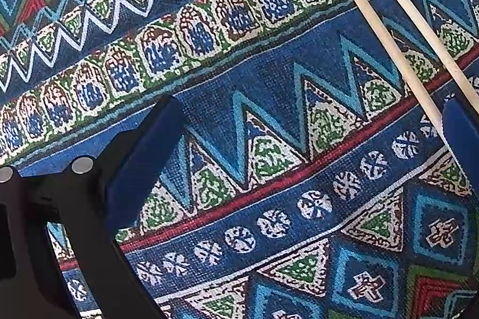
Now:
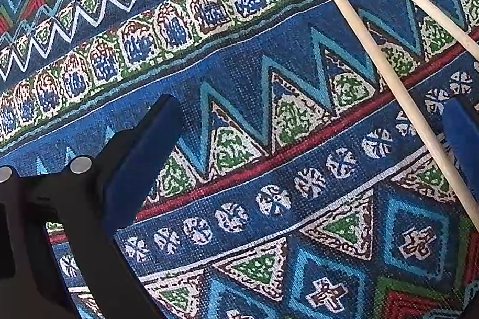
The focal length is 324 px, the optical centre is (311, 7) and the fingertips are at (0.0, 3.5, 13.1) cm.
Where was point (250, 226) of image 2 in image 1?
[293, 230]
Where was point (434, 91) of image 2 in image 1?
[451, 96]
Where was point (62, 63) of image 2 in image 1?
[72, 72]
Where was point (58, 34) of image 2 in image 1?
[65, 40]
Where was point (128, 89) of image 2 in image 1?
[153, 101]
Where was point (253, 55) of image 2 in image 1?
[285, 63]
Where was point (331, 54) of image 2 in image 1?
[360, 61]
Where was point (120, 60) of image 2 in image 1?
[141, 70]
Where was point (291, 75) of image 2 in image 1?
[323, 82]
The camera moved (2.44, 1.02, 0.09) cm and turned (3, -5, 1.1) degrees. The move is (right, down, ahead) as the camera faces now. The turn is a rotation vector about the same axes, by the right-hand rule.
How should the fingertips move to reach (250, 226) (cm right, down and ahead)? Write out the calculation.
In image 1: (293, 230)
Lens distortion: too large to triangulate
Depth by eye ≈ 9.3 cm
Right of the camera ≈ -2.1 cm
Down from the camera ≈ 7.7 cm
From the fingertips = (right, down, depth) - fingertips = (-2.1, 7.7, 9.3) - (0.0, 3.5, 13.1) = (-2.1, 4.2, -3.8) cm
Between the fingers? no
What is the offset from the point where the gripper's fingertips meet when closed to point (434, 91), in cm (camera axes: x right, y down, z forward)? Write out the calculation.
In image 1: (451, 96)
Lens distortion: too large to triangulate
Depth by eye ≈ 11.9 cm
Right of the camera ≈ 4.9 cm
Down from the camera ≈ 3.3 cm
From the fingertips = (right, down, depth) - fingertips = (4.9, 3.3, 11.9) - (0.0, 3.5, 13.1) = (4.9, -0.2, -1.2) cm
Between the fingers? maybe
